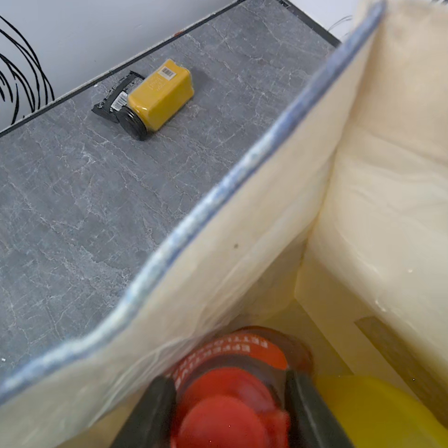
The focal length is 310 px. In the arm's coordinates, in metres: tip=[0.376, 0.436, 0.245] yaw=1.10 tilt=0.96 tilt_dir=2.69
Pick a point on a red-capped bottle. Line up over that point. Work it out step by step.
Red-capped bottle: at (227, 436)
Spot straight below the gripper: (230, 388)
Error right in the image ≈ 0.001 m
Error up in the image ≈ -0.008 m
Image right, in the arm's axes = (cos(yaw), sin(yaw)) = (cos(1.10), sin(1.10)) = (0.454, 0.891)
Image up, in the arm's axes = (-sin(yaw), cos(yaw)) = (-0.891, 0.454)
Move = error right * image right + error up * image up = 0.001 * (0.454, 0.891) + (-0.008) * (-0.891, 0.454) = (0.008, -0.003) m
New position = tip + move = (0.376, 0.436) + (0.008, -0.003) = (0.384, 0.433) m
Length of the move = sqrt(0.008^2 + (-0.003)^2) = 0.009 m
Lined up before moving (within 0.02 m)? 0.009 < 0.02, so yes
